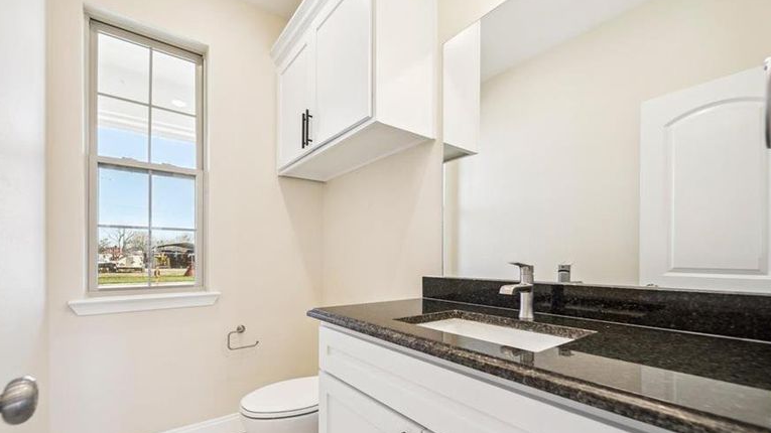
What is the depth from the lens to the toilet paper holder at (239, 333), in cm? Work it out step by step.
Opposite edges: (225, 341), (260, 341)
True size across the line of sight ≈ 22.2 cm
Size in the image = 260 − 225 = 35 px
Focal length ≈ 350 px
Distance from the camera = focal length × true size / size in the image = 350 × 22.2 / 35 = 222.0 cm
